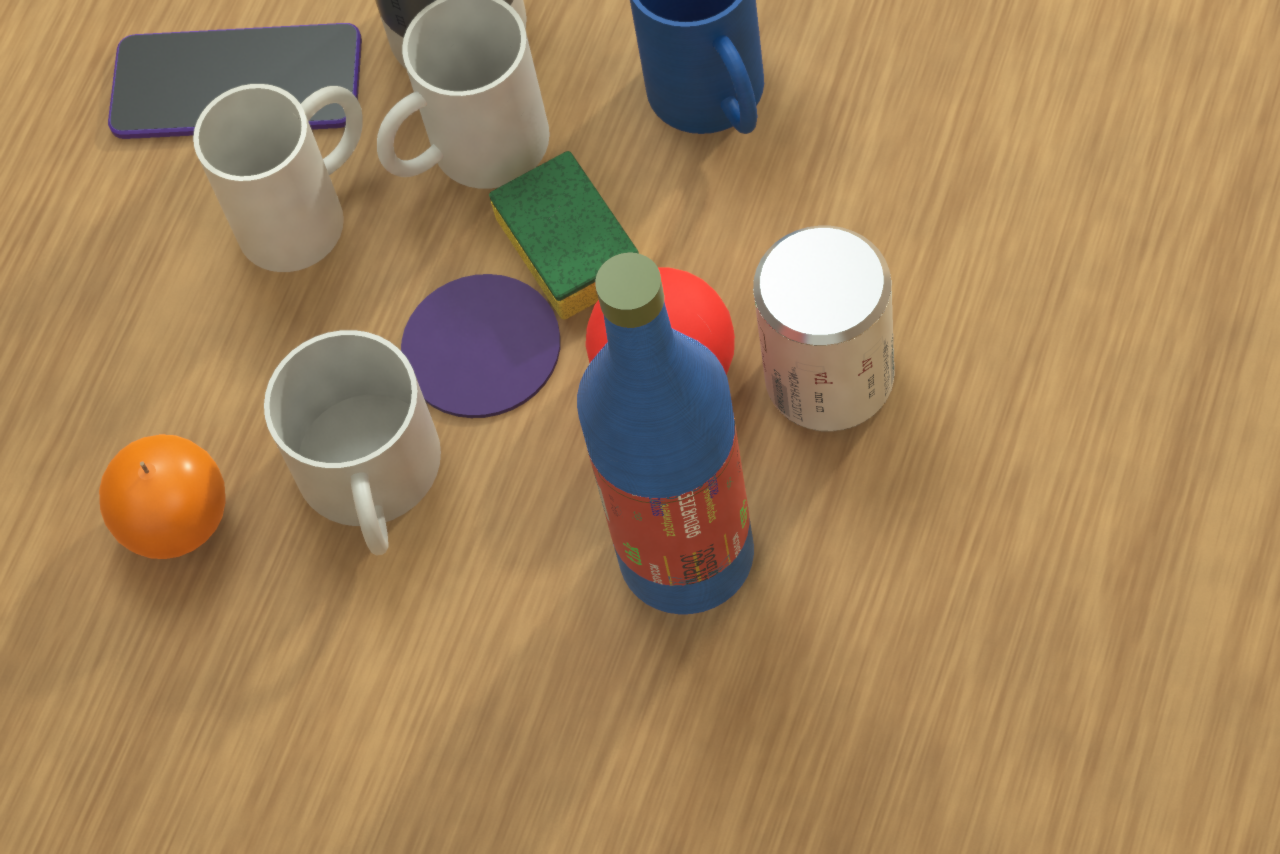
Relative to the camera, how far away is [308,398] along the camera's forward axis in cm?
148.8

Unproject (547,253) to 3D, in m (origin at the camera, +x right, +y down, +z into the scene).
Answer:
(-0.054, -0.101, 1.515)

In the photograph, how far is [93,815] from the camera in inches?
55.77

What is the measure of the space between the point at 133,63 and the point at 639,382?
21.62 inches

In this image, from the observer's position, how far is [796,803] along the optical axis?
137.8cm

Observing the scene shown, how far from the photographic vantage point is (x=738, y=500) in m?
1.36

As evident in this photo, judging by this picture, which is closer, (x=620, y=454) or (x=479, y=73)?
(x=620, y=454)

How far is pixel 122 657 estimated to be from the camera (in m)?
1.46

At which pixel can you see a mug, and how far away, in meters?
(475,121), 1.509 meters

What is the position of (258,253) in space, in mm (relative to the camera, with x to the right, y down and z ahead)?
(-227, -103, 1547)

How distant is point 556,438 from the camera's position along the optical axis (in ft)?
4.89

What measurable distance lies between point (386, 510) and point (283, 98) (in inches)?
9.70

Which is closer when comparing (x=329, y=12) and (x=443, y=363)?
(x=443, y=363)

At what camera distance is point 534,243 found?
151.9 centimetres

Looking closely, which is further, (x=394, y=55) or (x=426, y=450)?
(x=394, y=55)

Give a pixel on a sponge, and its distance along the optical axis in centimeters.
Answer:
[560, 230], 152.1 centimeters

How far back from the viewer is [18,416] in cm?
153.5

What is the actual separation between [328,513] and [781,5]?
1.410 feet

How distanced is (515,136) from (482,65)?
0.220 ft
